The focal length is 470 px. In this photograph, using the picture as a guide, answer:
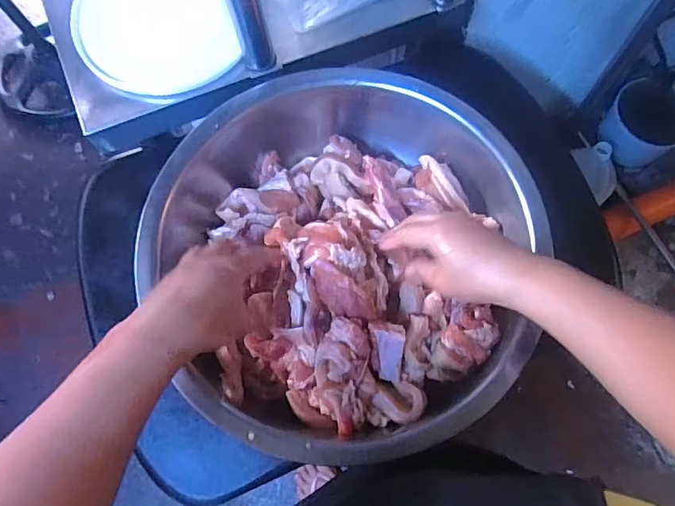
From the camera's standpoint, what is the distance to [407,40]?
2.333ft

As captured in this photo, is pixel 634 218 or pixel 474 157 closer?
pixel 474 157

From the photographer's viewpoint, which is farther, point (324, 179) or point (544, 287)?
point (324, 179)

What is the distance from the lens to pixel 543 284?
0.336 m

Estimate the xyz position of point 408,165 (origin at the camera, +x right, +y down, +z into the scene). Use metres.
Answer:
(0.091, -0.112, 0.598)

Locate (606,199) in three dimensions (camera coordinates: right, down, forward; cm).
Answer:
(61.5, -12.4, 103.0)

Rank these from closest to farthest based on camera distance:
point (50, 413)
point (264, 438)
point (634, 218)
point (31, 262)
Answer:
point (50, 413)
point (264, 438)
point (634, 218)
point (31, 262)

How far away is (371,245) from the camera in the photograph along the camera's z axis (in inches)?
18.75

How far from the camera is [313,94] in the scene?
1.979ft

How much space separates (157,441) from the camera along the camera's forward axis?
536mm

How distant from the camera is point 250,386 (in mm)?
464

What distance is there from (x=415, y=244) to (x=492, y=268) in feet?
0.246

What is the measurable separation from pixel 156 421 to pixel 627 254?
44.47 inches

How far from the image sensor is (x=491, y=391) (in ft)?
1.360

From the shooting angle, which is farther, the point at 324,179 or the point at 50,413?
the point at 324,179

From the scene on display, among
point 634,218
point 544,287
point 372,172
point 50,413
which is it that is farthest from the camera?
point 634,218

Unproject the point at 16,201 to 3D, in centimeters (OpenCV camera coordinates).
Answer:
(-89.6, -14.5, 140.3)

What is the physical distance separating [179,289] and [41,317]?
3.588 ft

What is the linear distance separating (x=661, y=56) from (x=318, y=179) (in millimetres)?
1056

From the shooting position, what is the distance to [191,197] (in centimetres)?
56.1

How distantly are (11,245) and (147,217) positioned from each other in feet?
3.597

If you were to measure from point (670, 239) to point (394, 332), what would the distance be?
1129mm

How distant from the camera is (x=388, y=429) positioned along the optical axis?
0.441m
